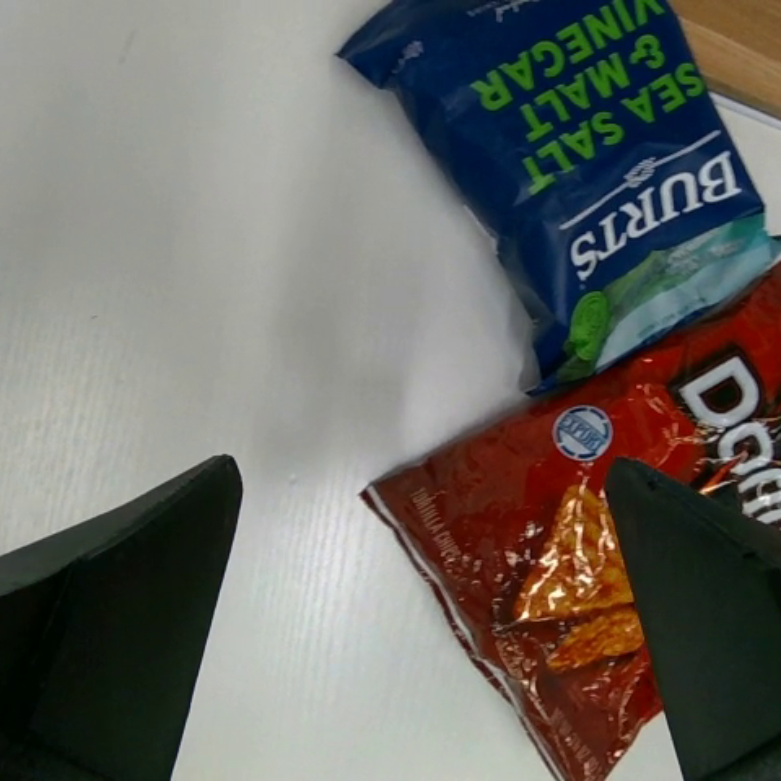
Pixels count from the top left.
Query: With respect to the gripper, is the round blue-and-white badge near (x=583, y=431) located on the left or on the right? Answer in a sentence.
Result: The round blue-and-white badge near (x=583, y=431) is positioned to the gripper's right.
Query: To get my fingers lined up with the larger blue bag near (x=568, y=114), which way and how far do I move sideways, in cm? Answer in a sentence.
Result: Taken left-right from the claw, the larger blue bag near (x=568, y=114) is located 5 cm to the right.
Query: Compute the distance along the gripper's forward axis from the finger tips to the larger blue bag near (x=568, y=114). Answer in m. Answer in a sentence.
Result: To be level with the larger blue bag near (x=568, y=114), the gripper must still advance 0.15 m.
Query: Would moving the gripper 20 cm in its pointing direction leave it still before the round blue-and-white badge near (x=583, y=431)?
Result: nope
